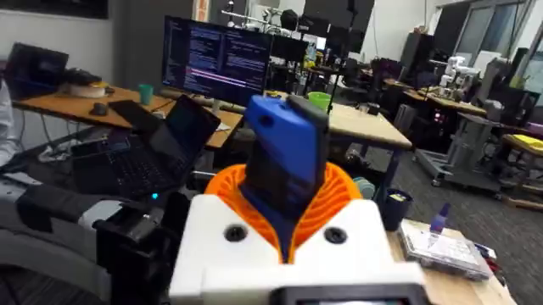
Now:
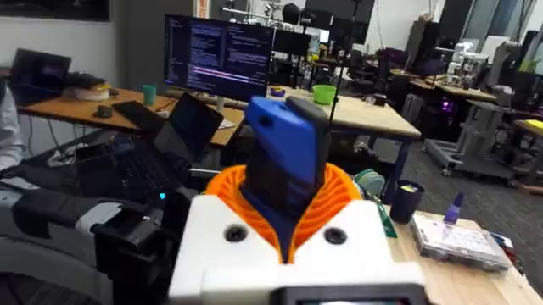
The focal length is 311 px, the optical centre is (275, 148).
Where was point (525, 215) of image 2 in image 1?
[510, 227]
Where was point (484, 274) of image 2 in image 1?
[465, 281]
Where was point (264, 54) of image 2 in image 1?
[261, 60]
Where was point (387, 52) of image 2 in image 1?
[382, 62]
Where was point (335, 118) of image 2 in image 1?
[329, 125]
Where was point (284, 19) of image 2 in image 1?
[282, 25]
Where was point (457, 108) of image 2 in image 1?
[448, 120]
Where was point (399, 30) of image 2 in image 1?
[394, 41]
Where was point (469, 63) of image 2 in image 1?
[461, 76]
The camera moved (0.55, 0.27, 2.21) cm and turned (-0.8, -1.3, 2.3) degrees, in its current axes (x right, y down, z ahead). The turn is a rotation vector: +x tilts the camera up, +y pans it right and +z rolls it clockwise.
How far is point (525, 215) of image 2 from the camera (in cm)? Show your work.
Same point in image 1: (510, 227)
Lens distortion: small
With the camera's turn undone = (510, 227) rotated by (0.8, 1.3, -2.3) degrees = (523, 214)
Disparity in x = 523 - 525 = -2 px, too small to triangulate
Estimated depth ≈ 250.1 cm
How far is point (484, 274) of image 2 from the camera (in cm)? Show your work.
Same point in image 1: (465, 281)
Lens distortion: small
With the camera's turn undone = (465, 281) rotated by (0.8, 1.3, -2.3) degrees = (479, 270)
Disparity in x = 479 - 484 = -5 px, too small to triangulate
Estimated depth ≈ 70.7 cm
